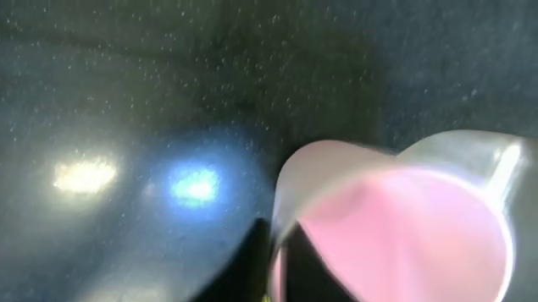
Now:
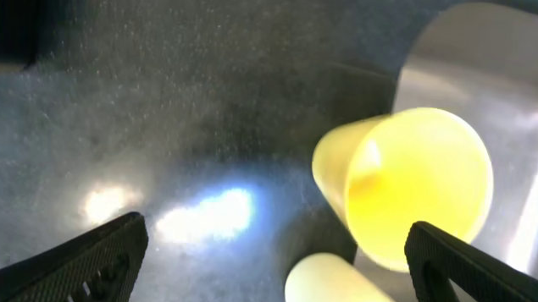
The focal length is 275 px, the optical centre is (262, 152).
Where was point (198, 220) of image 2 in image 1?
out of view
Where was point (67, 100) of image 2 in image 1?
out of view
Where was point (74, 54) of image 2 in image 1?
out of view
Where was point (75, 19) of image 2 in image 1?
out of view
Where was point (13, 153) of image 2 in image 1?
out of view
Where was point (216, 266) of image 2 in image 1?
out of view
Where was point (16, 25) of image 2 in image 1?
out of view
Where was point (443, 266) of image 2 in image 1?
on the gripper
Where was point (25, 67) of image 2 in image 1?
out of view
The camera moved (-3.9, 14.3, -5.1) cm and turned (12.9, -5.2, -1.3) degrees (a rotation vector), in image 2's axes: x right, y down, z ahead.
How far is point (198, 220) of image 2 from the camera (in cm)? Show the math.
In image 1: out of view, so can't triangulate
Depth ≈ 20.0 cm
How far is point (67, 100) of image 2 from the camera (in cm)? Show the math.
In image 1: out of view, so can't triangulate
Depth ≈ 18.0 cm
